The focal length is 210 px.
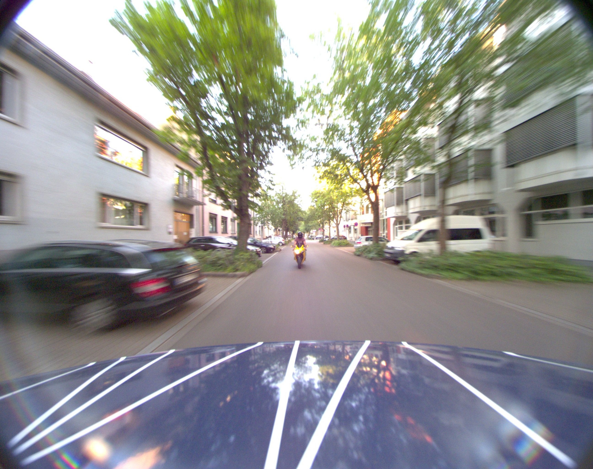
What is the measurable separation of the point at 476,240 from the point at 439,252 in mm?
3529

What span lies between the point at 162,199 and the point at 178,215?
190 inches

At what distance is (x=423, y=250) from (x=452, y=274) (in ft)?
9.72

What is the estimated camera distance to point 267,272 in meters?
9.45

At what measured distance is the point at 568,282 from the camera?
19.4 feet

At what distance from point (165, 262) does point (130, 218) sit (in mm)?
13395

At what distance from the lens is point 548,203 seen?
9577 millimetres

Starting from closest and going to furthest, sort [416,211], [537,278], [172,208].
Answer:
1. [537,278]
2. [172,208]
3. [416,211]

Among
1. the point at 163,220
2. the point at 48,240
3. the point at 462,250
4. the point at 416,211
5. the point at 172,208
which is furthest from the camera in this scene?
the point at 416,211

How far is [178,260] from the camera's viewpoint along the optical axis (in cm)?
426

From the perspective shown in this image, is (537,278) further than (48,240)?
No

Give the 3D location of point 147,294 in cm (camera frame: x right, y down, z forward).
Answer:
(-238, 91, 331)

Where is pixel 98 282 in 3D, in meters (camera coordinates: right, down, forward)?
(-3.10, 0.70, 3.24)

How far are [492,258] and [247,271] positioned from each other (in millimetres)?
10015

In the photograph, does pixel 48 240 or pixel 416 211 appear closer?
pixel 48 240

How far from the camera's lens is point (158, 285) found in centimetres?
341

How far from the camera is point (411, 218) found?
20.8 metres

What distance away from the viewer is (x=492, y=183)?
1194 cm

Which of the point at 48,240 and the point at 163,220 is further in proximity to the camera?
the point at 163,220

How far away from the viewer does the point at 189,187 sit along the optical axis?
1699 cm

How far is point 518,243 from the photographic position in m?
10.7

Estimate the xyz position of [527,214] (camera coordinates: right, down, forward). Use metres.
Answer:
(11.52, -1.13, 10.45)

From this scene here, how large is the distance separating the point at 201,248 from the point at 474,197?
1626cm
